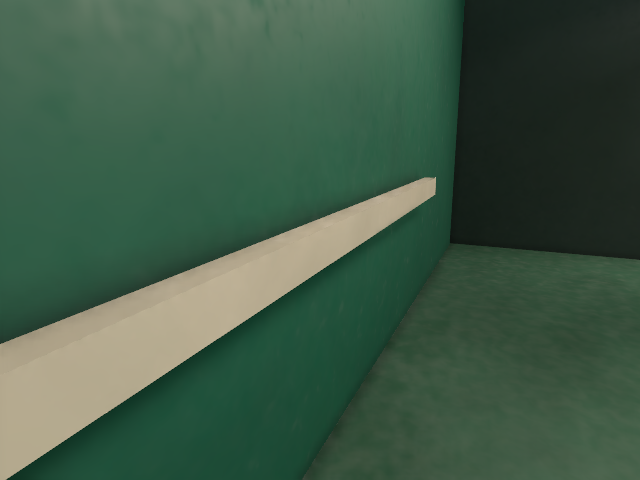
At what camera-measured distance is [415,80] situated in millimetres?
1195

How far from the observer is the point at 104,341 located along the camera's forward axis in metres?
0.254

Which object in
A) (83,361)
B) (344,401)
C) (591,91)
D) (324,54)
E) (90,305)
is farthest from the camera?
(591,91)

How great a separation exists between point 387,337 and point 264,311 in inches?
28.33

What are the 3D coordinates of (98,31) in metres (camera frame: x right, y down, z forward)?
(-0.171, -0.161, 0.292)

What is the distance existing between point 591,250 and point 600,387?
53.07 inches

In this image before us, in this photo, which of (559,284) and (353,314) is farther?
(559,284)

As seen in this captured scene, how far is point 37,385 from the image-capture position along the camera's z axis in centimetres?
21.9

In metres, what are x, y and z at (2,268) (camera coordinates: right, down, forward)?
(-0.210, 0.019, 0.249)

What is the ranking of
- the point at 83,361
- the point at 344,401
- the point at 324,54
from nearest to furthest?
the point at 83,361, the point at 324,54, the point at 344,401

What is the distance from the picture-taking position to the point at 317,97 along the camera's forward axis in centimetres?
62.1

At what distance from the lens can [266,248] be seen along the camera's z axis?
1.461ft

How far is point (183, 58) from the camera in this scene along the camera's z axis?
1.207ft

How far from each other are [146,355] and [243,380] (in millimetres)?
242

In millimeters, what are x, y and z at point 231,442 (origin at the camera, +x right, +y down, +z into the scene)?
(-116, 264, 493)

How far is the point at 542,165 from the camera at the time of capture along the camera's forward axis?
6.644 feet

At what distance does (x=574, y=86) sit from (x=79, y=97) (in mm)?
2265

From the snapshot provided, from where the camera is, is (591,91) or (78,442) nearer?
(78,442)

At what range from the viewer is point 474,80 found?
207.8 cm

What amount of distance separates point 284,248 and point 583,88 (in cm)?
210.5

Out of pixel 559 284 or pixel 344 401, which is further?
pixel 559 284

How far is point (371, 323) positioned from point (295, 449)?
0.411 meters

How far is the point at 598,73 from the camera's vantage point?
1.836 m
